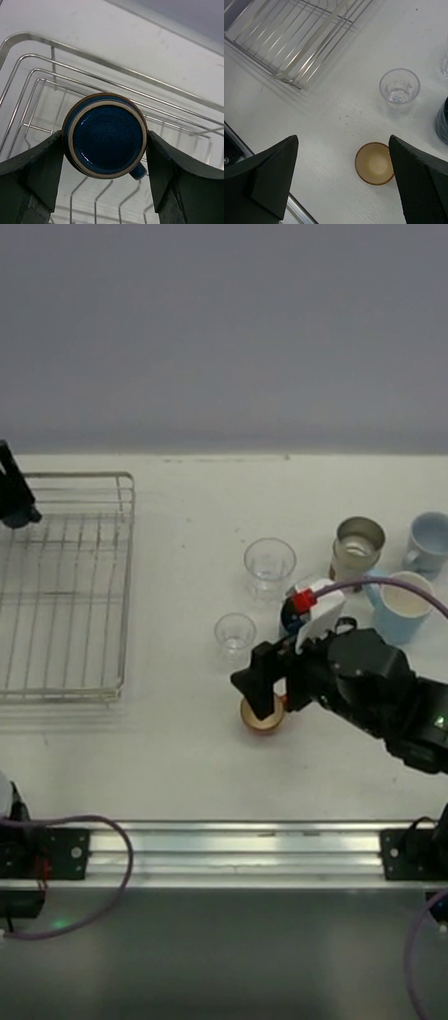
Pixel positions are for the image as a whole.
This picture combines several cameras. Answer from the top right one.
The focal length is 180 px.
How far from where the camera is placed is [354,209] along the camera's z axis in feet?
1.018

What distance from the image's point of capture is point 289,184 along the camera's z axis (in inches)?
5.13

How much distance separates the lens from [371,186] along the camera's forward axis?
0.313 m

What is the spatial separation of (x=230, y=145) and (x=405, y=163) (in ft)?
1.351

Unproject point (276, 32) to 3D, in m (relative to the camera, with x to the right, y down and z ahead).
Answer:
(-0.160, -0.216, 0.505)

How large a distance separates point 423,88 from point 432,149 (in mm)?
116

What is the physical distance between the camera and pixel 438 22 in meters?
0.376

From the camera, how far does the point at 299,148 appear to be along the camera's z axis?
37.7 centimetres

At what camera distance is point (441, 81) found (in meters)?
0.336

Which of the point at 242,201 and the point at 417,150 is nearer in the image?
the point at 242,201

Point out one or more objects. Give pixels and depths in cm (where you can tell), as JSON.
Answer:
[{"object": "small cream cup", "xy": [374, 162], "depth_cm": 31.7}, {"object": "small glass", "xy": [399, 89]}]

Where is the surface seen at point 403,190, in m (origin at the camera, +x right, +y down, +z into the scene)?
(0.042, 0.049, 0.112)

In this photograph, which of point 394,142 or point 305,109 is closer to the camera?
point 394,142

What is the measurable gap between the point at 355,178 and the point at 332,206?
0.064 metres

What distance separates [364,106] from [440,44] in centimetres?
19.8

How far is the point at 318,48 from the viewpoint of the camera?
0.444 m

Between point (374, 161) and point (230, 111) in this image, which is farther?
point (230, 111)

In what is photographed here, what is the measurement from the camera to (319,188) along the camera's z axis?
13.34 inches
